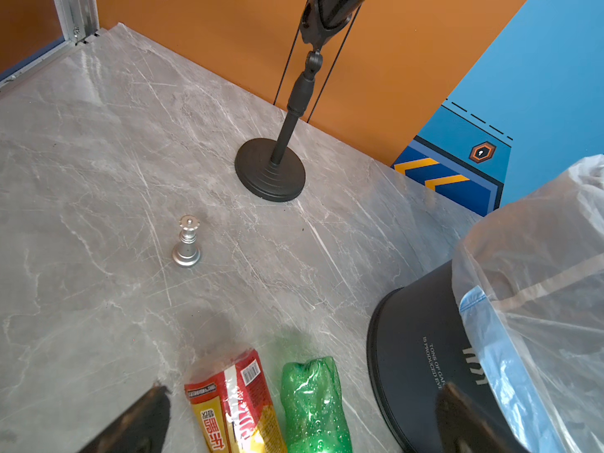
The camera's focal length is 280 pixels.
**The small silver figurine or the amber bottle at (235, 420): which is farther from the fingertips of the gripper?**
the small silver figurine

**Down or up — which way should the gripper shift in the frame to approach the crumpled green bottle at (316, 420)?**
down

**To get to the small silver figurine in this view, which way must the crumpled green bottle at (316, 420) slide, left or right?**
left

